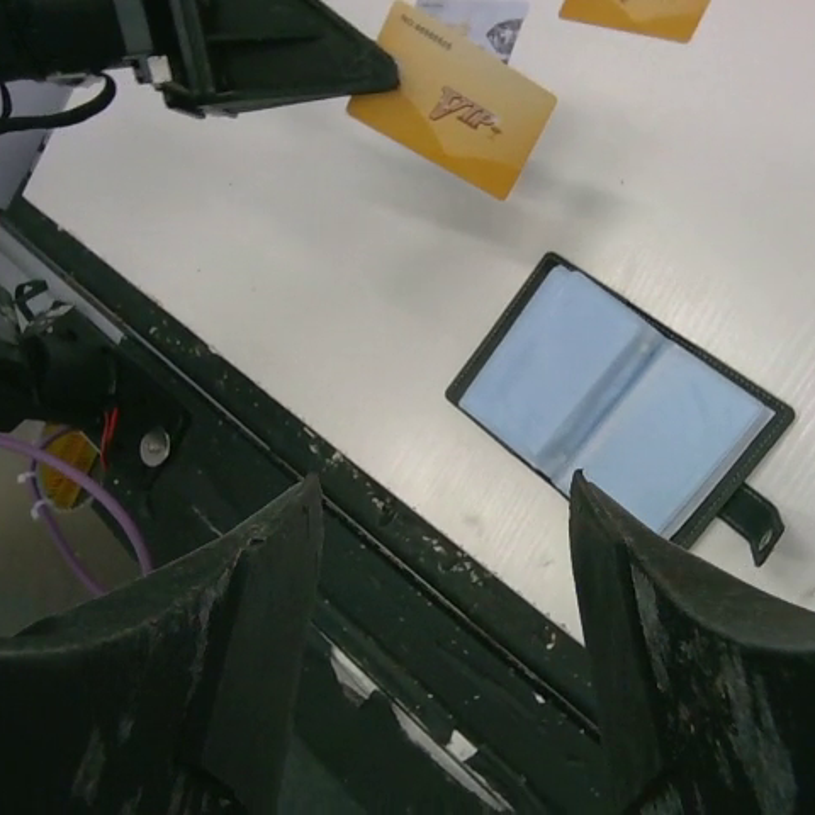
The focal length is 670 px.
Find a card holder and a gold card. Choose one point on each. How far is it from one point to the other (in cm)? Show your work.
Card holder: at (586, 386), depth ≈ 35.4 cm
Gold card: at (464, 109), depth ≈ 30.3 cm
Difference across the image ≈ 14.0 cm
Depth difference = 35.4 - 30.3 = 5.1 cm
Total distance = √(difference across the image² + depth difference²) = √(14.0² + 5.1²) = 14.9 cm
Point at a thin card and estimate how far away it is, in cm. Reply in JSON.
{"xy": [491, 24], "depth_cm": 42.0}
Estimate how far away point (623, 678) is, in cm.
9.6
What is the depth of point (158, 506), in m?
0.48
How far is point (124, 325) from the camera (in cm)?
53.0
